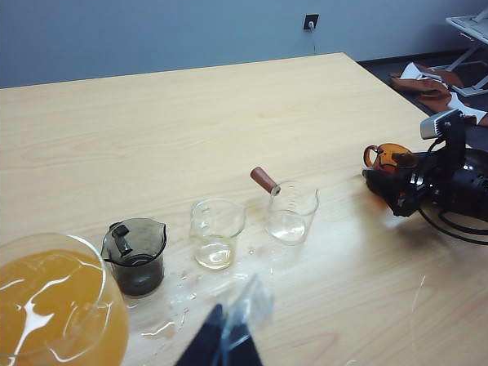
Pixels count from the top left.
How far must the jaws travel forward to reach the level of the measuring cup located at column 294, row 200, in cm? 37.7 cm
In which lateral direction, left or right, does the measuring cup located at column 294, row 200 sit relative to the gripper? right
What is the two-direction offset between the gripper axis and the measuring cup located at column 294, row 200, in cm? right: 5.1 cm / down: 21.3 cm
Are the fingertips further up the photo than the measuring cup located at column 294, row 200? no
